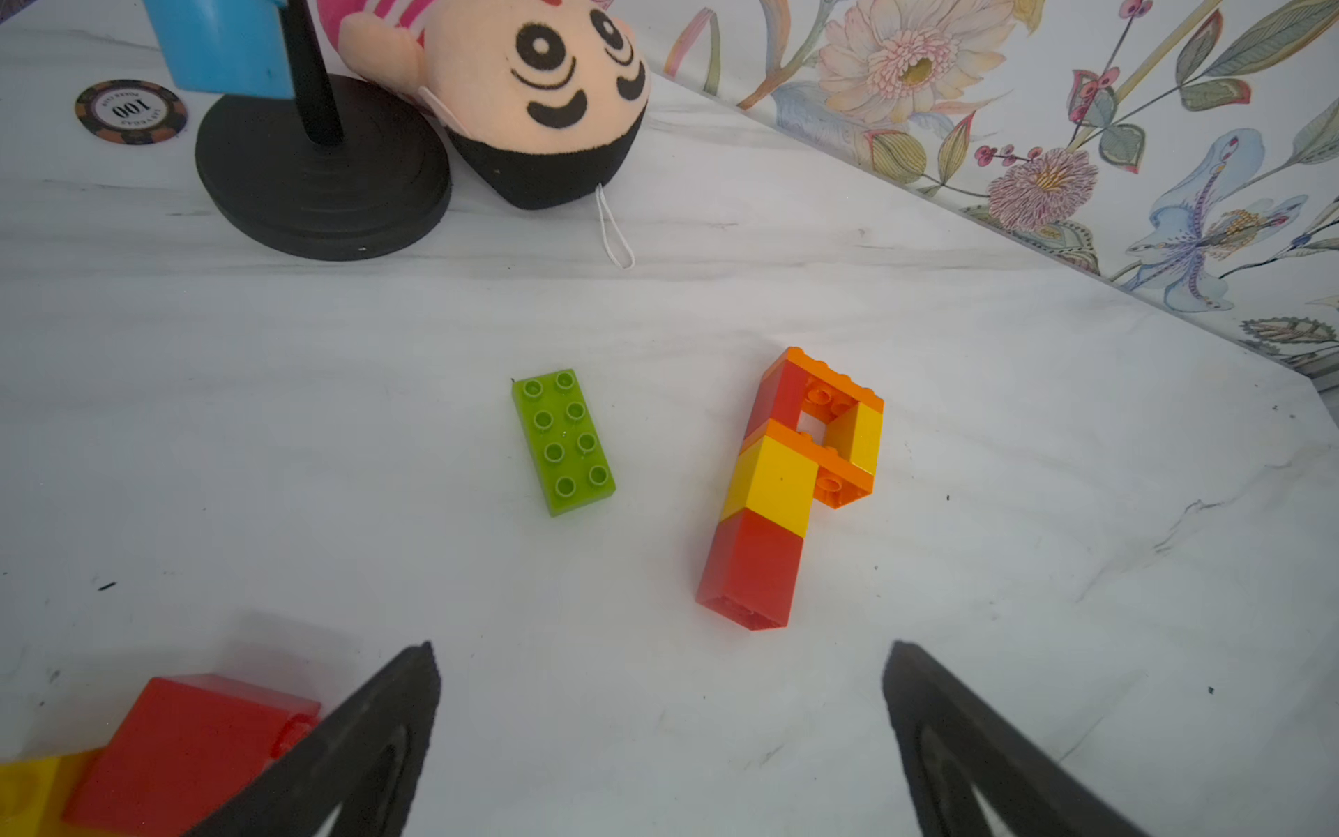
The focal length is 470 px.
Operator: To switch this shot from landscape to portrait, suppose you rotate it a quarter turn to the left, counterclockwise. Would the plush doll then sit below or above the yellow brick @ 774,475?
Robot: Below.
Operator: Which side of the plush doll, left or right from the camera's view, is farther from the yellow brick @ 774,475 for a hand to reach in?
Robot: Left.
